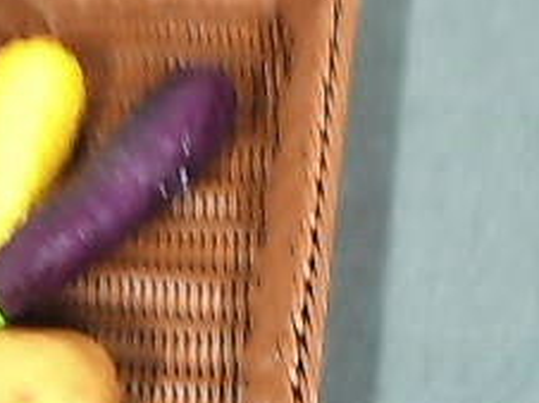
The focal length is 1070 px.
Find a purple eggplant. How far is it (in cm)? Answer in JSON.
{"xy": [106, 194], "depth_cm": 43.0}
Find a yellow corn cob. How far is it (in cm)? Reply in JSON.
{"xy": [13, 141], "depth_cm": 45.3}
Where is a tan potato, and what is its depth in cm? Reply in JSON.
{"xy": [8, 399], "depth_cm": 40.9}
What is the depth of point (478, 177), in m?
0.475
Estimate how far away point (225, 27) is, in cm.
50.1
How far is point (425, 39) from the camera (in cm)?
49.8
